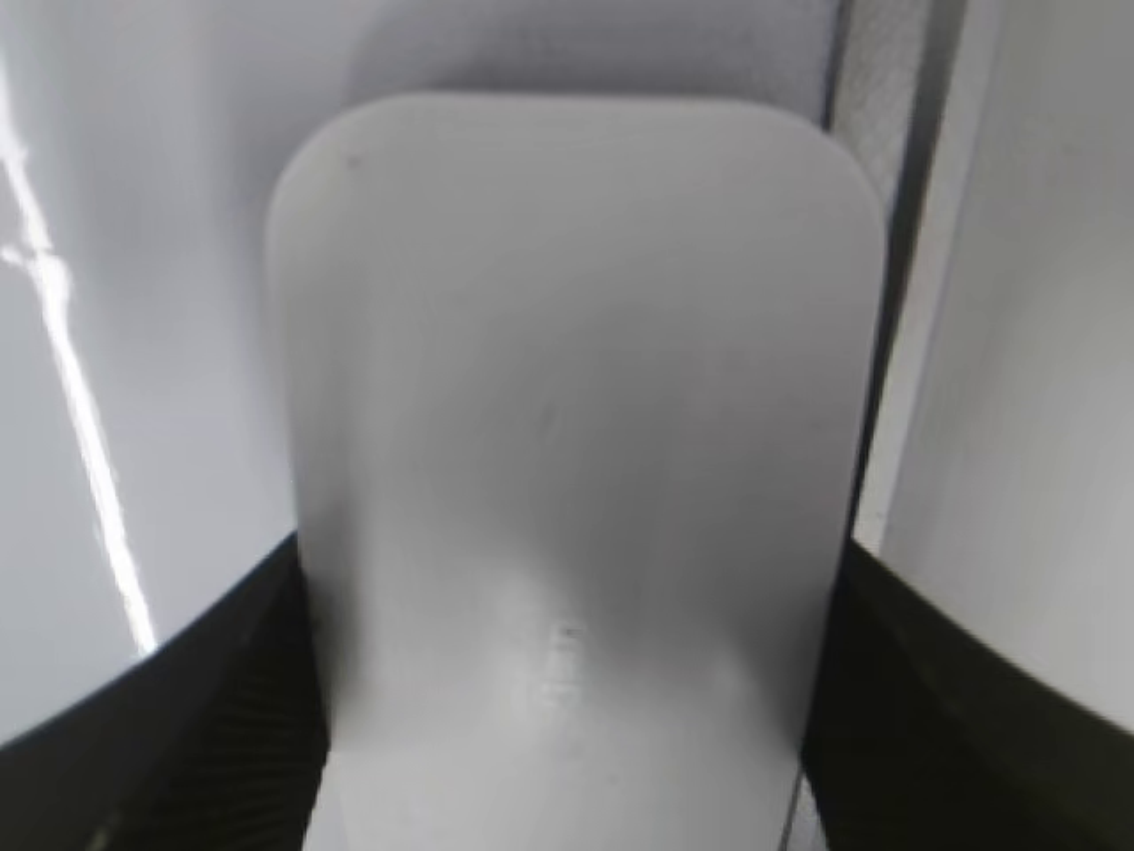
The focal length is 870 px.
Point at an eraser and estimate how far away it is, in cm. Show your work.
Location: (567, 408)
Endpoints: (295, 472), (851, 472)
Size in the image = 851 - 295 = 556 px
Actual size ≈ 6.1 cm
Distance from the camera = focal length · actual size / size in the image = 870 · 6.1 / 556 = 9.5 cm
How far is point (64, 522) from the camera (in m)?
0.152
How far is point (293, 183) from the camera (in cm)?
8.6
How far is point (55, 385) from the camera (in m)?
0.139
